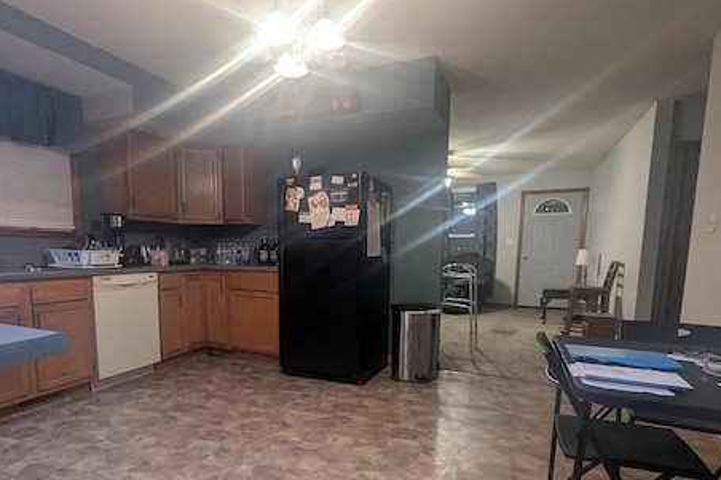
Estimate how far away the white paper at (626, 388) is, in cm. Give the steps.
Edges: (580, 381), (674, 394)
Actual span ≈ 25.1 cm
Span in the image = √((674 - 580)² + (394 - 381)²) = 95 px
Focal length ≈ 430 px
Distance = focal length · actual span / span in the image = 430 · 25.1 / 95 = 113.6 cm
